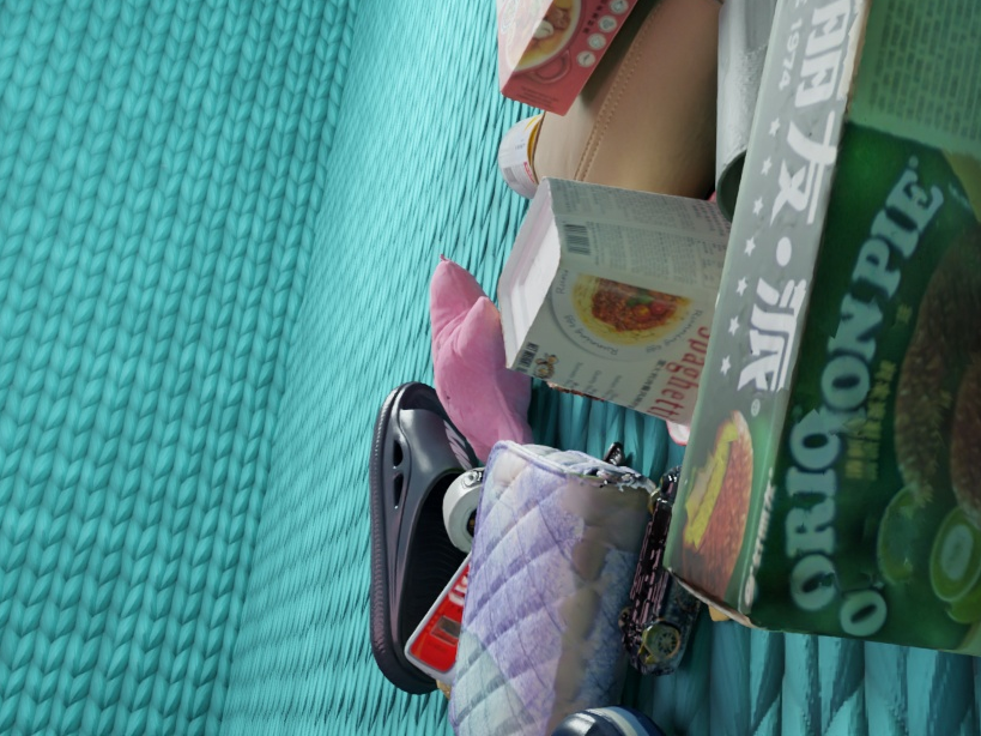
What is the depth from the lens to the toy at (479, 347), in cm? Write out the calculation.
Edge pixels: (442, 259), (527, 443)
Physical size across the view ≈ 16.2 cm
Size in the image = sqrt((527 - 442)^2 + (443 - 259)^2) = 203 px
Focal length ≈ 1100 px
Depth = focal length * physical size / size in the image = 1100 * 16.2 / 203 = 87.8 cm
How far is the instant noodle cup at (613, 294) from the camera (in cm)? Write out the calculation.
Edge pixels: (628, 189), (586, 397)
Physical size across the view ≈ 10.9 cm
Size in the image = sqrt((628 - 586)^2 + (397 - 189)^2) = 212 px
Depth = focal length * physical size / size in the image = 1100 * 10.9 / 212 = 56.6 cm
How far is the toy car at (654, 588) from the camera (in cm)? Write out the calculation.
Edge pixels: (679, 478), (630, 662)
Physical size across the view ≈ 9.7 cm
Size in the image = sqrt((679 - 630)^2 + (662 - 478)^2) = 190 px
Depth = focal length * physical size / size in the image = 1100 * 9.7 / 190 = 56.2 cm
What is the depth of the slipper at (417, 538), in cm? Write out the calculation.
Edge pixels: (433, 389), (395, 686)
Physical size across the view ≈ 24.6 cm
Size in the image = sqrt((433 - 395)^2 + (686 - 389)^2) = 299 px
Depth = focal length * physical size / size in the image = 1100 * 24.6 / 299 = 90.5 cm
